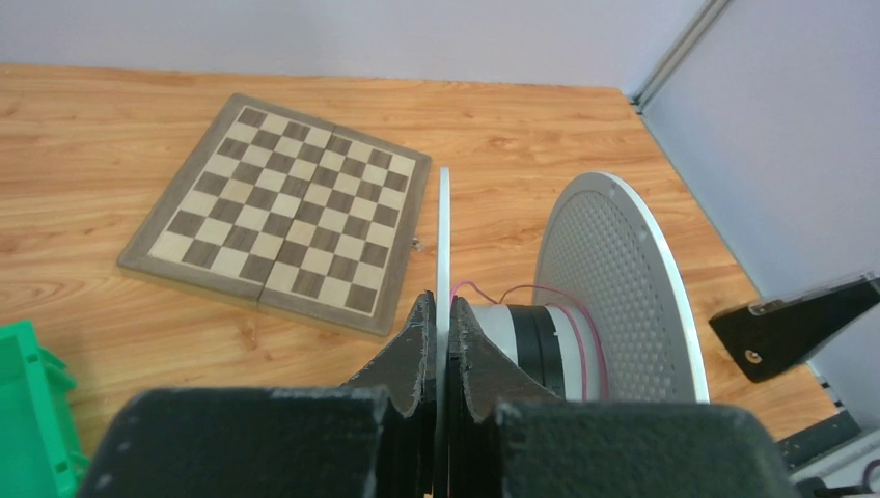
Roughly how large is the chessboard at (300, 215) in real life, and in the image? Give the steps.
Physical span: about 28.4 cm
Edges: (171, 181), (409, 244)
Span in the image = sqrt((409 - 171)^2 + (244 - 181)^2) = 246 px
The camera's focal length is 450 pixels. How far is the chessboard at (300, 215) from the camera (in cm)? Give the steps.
Distance = focal length * physical span / span in the image = 450 * 28.4 / 246 = 52.0 cm
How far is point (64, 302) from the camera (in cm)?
43.8
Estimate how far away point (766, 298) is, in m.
0.627
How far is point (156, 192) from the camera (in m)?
0.527
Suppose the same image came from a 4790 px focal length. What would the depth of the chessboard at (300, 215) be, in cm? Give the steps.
Distance = focal length * physical span / span in the image = 4790 * 28.4 / 246 = 553.0 cm
